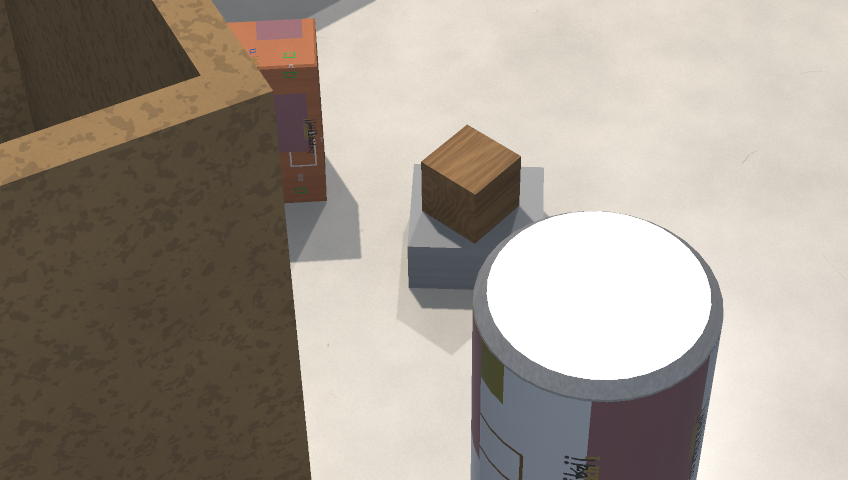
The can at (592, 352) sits 519 millimetres from the camera.
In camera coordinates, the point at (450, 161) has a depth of 659 millimetres.
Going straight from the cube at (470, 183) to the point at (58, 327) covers 230 millimetres.
